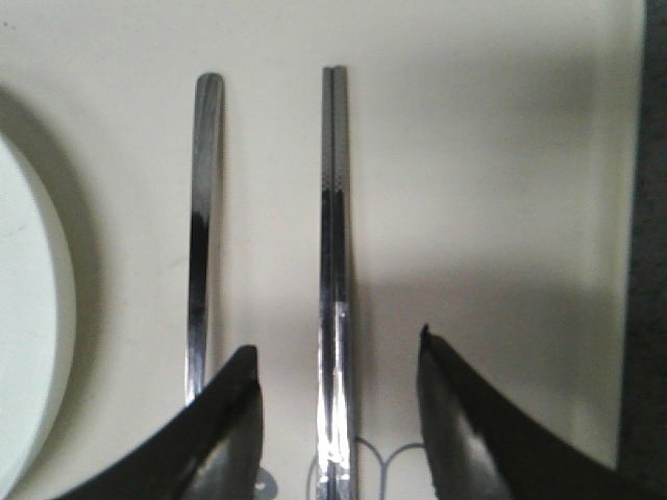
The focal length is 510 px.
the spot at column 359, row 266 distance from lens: 17 cm
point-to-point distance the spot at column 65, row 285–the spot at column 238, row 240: 6 cm
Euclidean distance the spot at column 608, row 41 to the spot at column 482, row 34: 4 cm
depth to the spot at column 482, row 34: 16 cm
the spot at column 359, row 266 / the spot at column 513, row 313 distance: 5 cm
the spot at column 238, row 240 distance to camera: 17 cm
